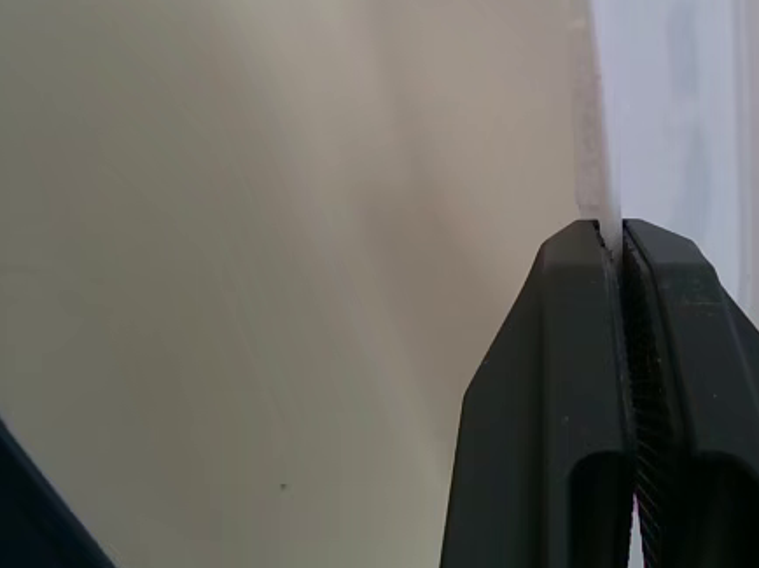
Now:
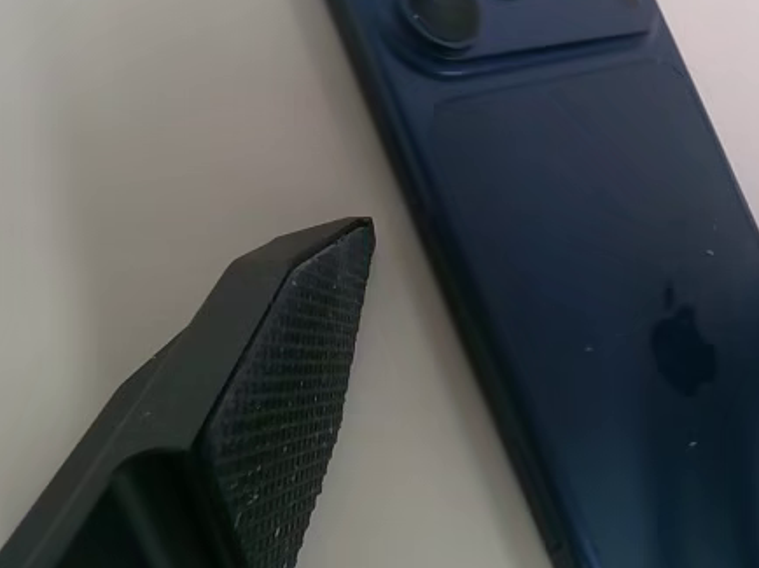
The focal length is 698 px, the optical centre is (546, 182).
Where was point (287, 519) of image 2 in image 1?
on the gripper
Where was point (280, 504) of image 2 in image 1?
on the gripper
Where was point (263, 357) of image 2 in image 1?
on the gripper
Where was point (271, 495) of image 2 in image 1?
on the gripper
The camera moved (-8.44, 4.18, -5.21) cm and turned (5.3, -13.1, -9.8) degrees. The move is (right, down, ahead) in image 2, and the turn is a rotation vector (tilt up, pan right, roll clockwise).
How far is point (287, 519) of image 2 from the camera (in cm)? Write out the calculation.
In image 1: it moves with the camera, so can't triangulate
Depth by eye ~ 7.0 cm
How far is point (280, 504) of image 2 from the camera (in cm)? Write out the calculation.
In image 1: it moves with the camera, so can't triangulate
Depth by eye ~ 6.9 cm
